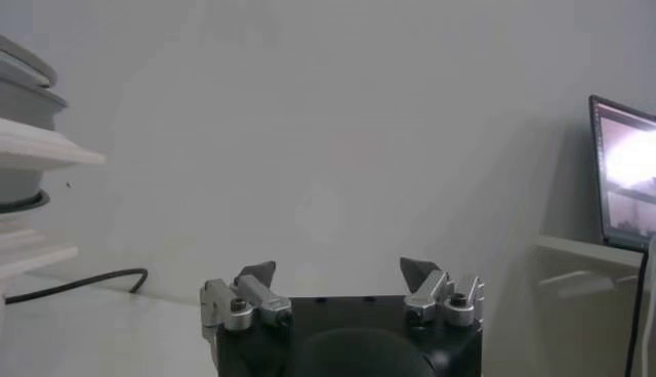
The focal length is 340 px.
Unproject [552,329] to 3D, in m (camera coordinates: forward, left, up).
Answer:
(0.606, -0.404, -0.244)

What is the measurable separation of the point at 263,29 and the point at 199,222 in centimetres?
30.5

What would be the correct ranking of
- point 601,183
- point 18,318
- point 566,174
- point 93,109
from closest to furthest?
point 18,318
point 93,109
point 601,183
point 566,174

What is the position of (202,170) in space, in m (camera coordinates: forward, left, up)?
(0.501, 0.190, 0.036)

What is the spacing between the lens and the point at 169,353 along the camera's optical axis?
1.141 feet

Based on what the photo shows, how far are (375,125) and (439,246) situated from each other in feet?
0.76

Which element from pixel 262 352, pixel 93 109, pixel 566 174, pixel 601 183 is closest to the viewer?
pixel 262 352

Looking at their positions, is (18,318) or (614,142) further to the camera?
(614,142)

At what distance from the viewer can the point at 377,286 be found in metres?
0.56

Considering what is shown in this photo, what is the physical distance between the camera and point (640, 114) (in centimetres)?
61.2

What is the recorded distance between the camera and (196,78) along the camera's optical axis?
19.29 inches

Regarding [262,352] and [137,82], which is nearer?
[262,352]

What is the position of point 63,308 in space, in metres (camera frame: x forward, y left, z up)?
(0.387, 0.310, -0.132)

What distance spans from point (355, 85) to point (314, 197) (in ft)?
0.62

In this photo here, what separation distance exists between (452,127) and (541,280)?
1.068ft

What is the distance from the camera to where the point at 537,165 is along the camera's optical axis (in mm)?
603

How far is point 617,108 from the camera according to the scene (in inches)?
23.61

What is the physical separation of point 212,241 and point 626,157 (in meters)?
0.70

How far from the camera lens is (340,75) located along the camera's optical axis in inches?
20.85

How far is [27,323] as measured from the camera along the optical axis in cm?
34.3

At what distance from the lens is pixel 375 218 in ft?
1.81

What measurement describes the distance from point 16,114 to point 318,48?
0.41 m

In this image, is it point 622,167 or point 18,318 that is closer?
point 18,318
